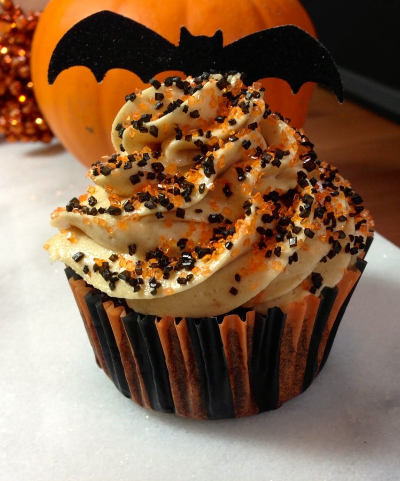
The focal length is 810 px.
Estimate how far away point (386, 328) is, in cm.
21.8
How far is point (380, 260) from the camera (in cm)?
24.6
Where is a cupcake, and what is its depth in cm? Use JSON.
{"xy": [211, 252], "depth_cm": 18.1}
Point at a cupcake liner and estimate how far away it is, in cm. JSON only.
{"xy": [214, 352], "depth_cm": 18.6}
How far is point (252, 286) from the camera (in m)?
0.179
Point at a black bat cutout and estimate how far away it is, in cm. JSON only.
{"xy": [194, 53], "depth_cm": 22.9}
